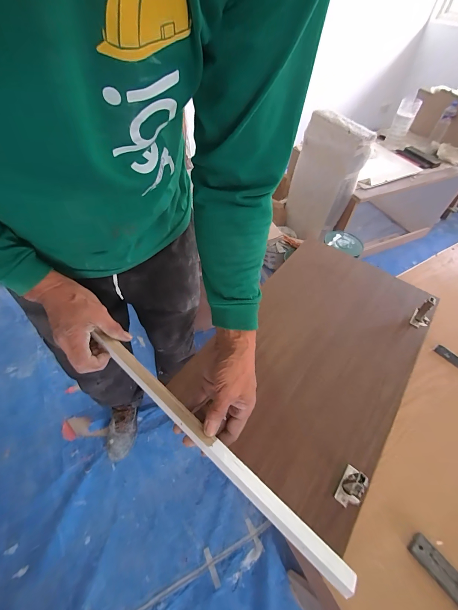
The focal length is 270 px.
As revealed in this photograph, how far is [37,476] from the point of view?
1001 millimetres

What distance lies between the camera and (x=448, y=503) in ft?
1.610

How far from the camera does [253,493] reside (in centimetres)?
33.3

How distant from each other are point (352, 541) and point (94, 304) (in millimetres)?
568

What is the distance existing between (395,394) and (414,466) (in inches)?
5.52

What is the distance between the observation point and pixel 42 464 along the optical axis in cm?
102.3

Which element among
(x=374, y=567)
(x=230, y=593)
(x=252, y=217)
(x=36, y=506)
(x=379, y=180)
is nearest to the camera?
(x=252, y=217)

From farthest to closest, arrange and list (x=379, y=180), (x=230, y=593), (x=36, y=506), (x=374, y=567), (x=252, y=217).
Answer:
(x=379, y=180), (x=36, y=506), (x=230, y=593), (x=374, y=567), (x=252, y=217)

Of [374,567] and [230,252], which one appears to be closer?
[230,252]

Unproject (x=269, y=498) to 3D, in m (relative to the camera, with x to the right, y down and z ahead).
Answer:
(0.049, 0.237, 0.330)

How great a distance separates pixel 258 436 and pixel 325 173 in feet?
4.159

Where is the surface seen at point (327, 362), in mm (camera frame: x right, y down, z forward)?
(221, 131, 607)

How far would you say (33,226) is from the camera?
347 mm

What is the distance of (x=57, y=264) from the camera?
1.461ft

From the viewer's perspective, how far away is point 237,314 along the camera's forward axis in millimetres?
384

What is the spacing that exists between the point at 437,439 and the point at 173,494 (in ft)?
2.843

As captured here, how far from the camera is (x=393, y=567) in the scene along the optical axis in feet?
1.380

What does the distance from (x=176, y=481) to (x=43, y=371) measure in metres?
0.779

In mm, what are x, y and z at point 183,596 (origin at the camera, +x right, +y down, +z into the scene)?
(-141, 899, 831)

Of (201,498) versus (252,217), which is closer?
(252,217)

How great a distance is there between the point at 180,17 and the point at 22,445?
4.594ft

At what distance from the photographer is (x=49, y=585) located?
828 millimetres

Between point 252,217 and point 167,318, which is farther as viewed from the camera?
point 167,318
